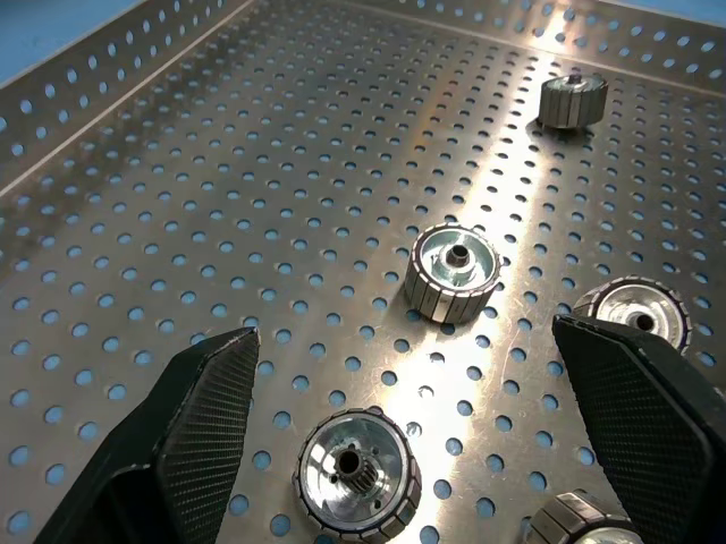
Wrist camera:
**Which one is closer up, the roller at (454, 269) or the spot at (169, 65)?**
roller at (454, 269)

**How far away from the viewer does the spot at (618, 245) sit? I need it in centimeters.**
22.0

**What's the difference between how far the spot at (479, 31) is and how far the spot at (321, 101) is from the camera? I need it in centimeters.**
7.3

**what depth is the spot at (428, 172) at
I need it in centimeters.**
23.8

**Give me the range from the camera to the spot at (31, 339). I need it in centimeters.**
17.3

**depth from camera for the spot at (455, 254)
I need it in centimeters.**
17.5

